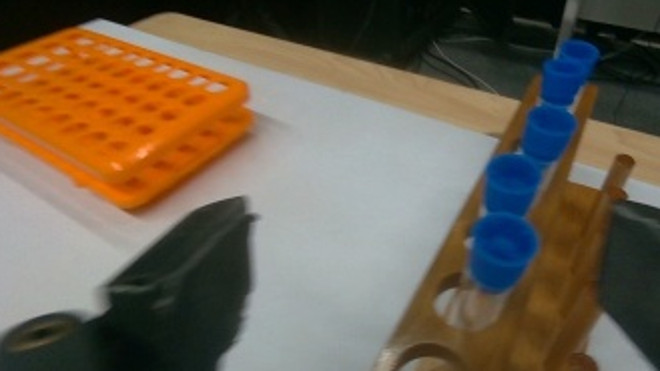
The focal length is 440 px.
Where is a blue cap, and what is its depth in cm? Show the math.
Position in the image: (504, 251)
Endpoints: (504, 213), (504, 291)
Apparent span = 291 - 213 = 78 px
Physical span ≈ 2.1 cm
Distance from the camera = focal length · physical span / apparent span = 440 · 2.1 / 78 = 11.8 cm
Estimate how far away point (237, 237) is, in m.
0.080
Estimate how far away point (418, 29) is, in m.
1.788
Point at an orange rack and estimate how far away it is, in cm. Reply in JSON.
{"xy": [123, 113], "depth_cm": 30.9}
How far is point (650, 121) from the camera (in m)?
1.440
